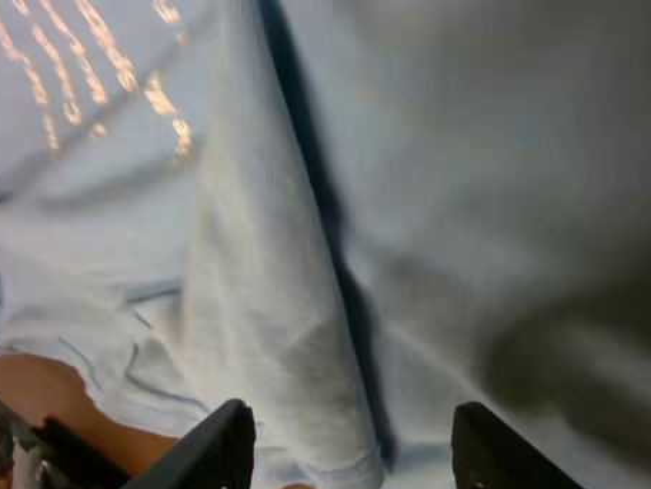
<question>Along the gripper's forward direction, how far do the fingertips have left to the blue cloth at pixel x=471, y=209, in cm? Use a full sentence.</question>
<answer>The approach depth from the fingertips to the blue cloth at pixel x=471, y=209 is about 3.2 cm.</answer>
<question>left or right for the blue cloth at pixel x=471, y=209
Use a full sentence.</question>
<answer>Measured against the claw, the blue cloth at pixel x=471, y=209 lies right.</answer>
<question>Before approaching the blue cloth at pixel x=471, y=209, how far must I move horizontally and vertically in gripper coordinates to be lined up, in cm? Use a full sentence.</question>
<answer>To line the gripper up with the blue cloth at pixel x=471, y=209 in its own frame, it should move 2.8 cm to the right and 3.6 cm up.</answer>
